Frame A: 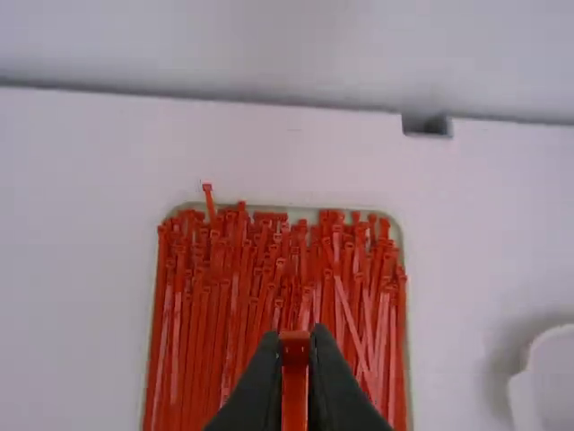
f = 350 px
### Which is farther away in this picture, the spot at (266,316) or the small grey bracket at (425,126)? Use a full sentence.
Of the spot at (266,316) and the small grey bracket at (425,126), the more distant from the viewpoint is the small grey bracket at (425,126).

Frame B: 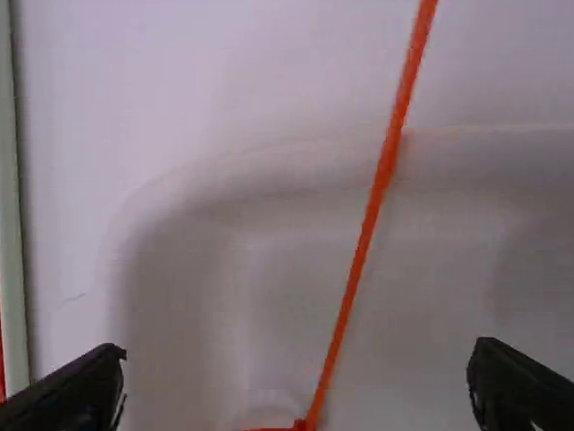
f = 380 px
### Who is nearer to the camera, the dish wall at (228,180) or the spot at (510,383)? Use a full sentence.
Of the spot at (510,383) and the dish wall at (228,180), the one nearer the lens is the spot at (510,383).

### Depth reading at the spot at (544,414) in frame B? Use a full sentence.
In camera coordinates, the spot at (544,414) in frame B has a depth of 67 mm.

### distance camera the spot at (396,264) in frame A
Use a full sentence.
Seen from the camera, the spot at (396,264) in frame A lies at a depth of 383 mm.

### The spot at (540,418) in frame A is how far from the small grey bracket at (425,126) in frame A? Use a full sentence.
In the real scene, the small grey bracket at (425,126) in frame A and the spot at (540,418) in frame A are separated by 354 mm, point to point.

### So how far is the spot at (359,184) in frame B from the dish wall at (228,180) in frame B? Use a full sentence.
The distance of the spot at (359,184) in frame B from the dish wall at (228,180) in frame B is about 37 mm.

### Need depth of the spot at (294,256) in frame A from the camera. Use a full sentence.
The distance from the camera to the spot at (294,256) in frame A is 373 mm.

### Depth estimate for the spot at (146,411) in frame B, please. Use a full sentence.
The distance from the camera to the spot at (146,411) in frame B is 131 mm.

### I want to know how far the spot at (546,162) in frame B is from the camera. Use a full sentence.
Relative to the camera, the spot at (546,162) in frame B sits at a depth of 90 mm.

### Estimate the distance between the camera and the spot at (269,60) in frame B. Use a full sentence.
In camera coordinates, the spot at (269,60) in frame B has a depth of 135 mm.

